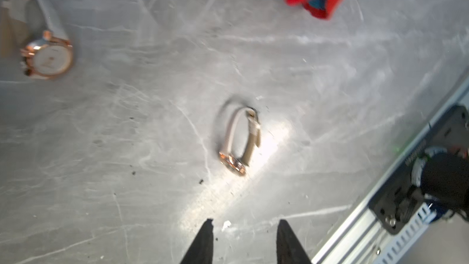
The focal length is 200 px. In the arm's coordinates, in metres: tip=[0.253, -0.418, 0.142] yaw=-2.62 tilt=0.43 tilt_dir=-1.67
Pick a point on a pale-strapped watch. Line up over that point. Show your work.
Pale-strapped watch: at (236, 164)
Where the gripper would land: (217, 153)
Gap right in the picture ~ 0.019 m
Gap up in the picture ~ -0.011 m
Picture right, in the arm's axes = (cos(yaw), sin(yaw)) = (cos(-2.62), sin(-2.62)) = (-0.867, -0.498)
Picture up, in the arm's axes = (-sin(yaw), cos(yaw)) = (0.498, -0.867)
Move = gap right * picture right + gap up * picture up = 0.019 * (-0.867, -0.498) + (-0.011) * (0.498, -0.867) = (-0.022, 0.000) m
Target = tip + move = (0.253, -0.418) + (-0.022, 0.000) = (0.231, -0.418) m
Distance to move = sqrt((-0.022)**2 + 0.000**2) = 0.022 m
Lined up to begin with (within 0.02 m)? 0.022 >= 0.02, so no
